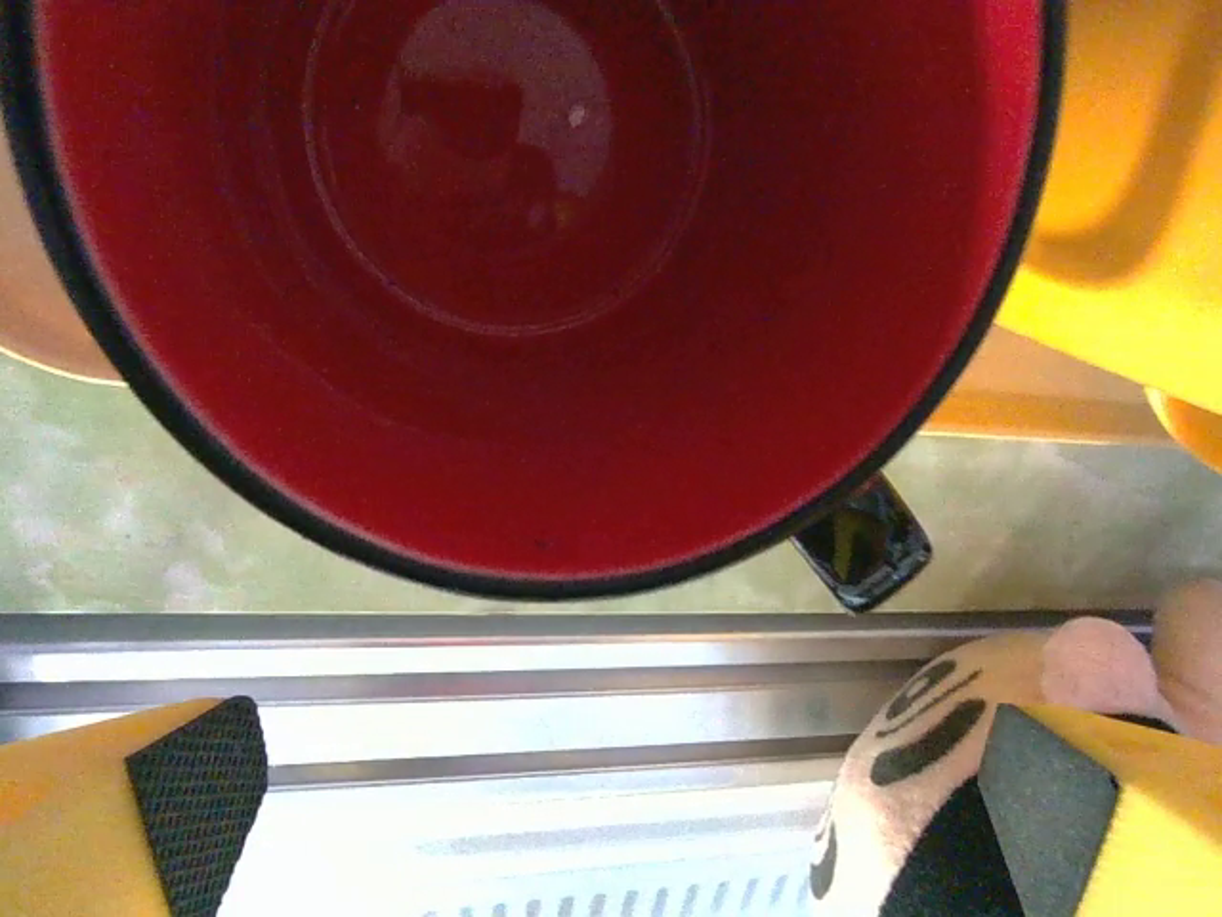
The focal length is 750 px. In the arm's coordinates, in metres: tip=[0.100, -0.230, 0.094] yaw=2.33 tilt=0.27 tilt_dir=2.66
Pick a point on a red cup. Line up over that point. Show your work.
Red cup: at (537, 297)
Spot straight below the gripper: (529, 439)
Offset right in the picture ≈ 0.001 m
Offset up in the picture ≈ 0.035 m
Picture right, in the arm's axes = (cos(yaw), sin(yaw)) = (cos(2.33), sin(2.33)) = (-0.688, 0.725)
Picture up, in the arm's axes = (-sin(yaw), cos(yaw)) = (-0.725, -0.688)
Move = offset right × picture right + offset up × picture up = 0.001 × (-0.688, 0.725) + 0.035 × (-0.725, -0.688) = (-0.026, -0.023) m
Goal = tip + move = (0.100, -0.230) + (-0.026, -0.023) = (0.074, -0.253) m
Length of the move = √((-0.026)² + (-0.023)²) = 0.035 m
Lined up before the move (within 0.02 m)? 0.035 ≥ 0.02, so no
